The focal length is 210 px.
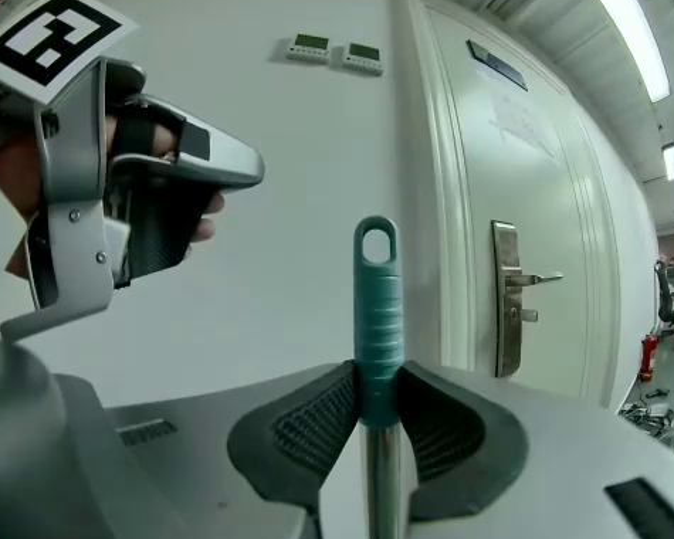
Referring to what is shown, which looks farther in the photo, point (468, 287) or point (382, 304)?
point (468, 287)

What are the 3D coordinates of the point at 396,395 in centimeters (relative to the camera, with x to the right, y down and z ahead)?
(2.8, 6.3, 9.7)

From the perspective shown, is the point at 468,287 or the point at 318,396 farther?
the point at 468,287

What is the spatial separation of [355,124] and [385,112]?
0.073m

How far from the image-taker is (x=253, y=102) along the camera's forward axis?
29.4 centimetres

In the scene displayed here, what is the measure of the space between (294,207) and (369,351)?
0.809 feet

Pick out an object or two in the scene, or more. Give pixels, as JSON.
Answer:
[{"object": "bare metal shaft", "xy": [379, 498]}]

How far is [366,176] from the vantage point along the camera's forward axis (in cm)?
32.0

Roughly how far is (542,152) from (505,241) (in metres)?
0.440

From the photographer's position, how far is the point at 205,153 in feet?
0.346

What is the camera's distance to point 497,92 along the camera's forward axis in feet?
1.361

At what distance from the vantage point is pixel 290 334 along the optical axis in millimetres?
284

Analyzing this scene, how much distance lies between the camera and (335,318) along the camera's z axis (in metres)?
0.296

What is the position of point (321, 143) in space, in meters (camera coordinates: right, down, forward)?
(-0.030, -0.198, 0.311)

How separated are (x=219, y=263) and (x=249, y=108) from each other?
249 mm

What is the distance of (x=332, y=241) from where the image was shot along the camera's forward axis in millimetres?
304

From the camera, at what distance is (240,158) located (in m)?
0.131

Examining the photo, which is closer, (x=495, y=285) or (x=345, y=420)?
(x=345, y=420)
